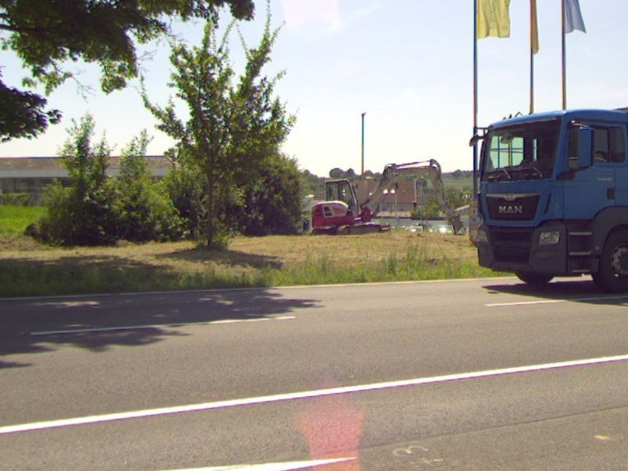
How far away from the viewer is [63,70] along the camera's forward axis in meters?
20.9

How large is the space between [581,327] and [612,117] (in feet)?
19.1

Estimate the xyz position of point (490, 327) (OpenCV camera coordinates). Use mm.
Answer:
(1912, 960, 8307)

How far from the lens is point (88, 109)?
3004cm

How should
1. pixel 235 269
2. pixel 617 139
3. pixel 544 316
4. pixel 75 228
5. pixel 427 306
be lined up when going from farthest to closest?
pixel 75 228, pixel 235 269, pixel 617 139, pixel 427 306, pixel 544 316

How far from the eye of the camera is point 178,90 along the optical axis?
21.6 m

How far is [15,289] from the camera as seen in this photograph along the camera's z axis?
1261cm

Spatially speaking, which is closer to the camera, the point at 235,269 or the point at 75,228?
the point at 235,269

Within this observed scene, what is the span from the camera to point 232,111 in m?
20.3

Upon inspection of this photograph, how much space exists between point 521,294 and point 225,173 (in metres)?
11.5

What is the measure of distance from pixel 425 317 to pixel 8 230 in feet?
75.9

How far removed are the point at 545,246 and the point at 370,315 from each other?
538 cm

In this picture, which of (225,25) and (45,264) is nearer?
(45,264)

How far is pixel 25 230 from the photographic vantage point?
29.0 meters

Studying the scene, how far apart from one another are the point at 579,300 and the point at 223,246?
459 inches

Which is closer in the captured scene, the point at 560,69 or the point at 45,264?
the point at 45,264

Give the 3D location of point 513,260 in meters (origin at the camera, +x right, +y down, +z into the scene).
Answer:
(3.66, 0.43, 13.93)

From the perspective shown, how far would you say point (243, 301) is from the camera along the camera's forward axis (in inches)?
416

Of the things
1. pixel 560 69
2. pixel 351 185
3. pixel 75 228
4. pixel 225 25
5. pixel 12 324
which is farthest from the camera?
pixel 351 185

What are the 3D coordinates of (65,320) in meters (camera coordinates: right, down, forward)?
(-2.85, 0.93, 9.07)

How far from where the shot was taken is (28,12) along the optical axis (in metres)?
14.6

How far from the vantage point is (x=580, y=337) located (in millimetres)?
7782

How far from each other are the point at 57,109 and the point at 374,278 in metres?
7.52
